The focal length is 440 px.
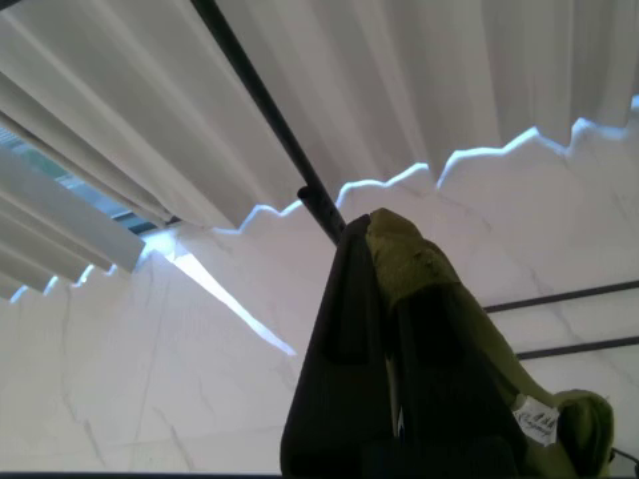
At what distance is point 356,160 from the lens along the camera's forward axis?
1.534 m

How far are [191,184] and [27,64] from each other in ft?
1.866

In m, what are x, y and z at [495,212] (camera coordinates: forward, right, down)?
(1.361, 0.569, -0.087)

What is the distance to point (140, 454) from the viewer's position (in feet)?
4.653

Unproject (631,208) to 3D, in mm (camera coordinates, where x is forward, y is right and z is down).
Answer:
(1191, 898, -90)

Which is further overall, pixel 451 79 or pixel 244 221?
pixel 244 221

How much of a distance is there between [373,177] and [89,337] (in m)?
1.317

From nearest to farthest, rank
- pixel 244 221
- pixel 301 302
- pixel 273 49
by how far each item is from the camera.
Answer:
pixel 273 49 → pixel 301 302 → pixel 244 221

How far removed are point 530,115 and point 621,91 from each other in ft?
0.817

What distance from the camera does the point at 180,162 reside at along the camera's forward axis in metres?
1.503

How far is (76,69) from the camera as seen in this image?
3.952ft

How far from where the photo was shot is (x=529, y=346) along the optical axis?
111.6cm

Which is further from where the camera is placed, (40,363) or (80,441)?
(40,363)

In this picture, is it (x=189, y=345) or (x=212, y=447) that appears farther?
(x=189, y=345)

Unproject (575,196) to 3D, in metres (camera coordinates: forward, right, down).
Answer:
(1.277, 0.783, -0.132)

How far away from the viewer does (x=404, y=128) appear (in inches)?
55.40

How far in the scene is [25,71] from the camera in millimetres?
1241

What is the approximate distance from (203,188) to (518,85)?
110.8 centimetres

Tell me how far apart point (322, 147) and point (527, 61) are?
0.673m

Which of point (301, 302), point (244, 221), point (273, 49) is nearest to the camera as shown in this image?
point (273, 49)

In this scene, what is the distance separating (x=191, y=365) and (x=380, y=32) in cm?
122.7

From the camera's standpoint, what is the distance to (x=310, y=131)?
1.421 m

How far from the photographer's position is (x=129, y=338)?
1710 mm
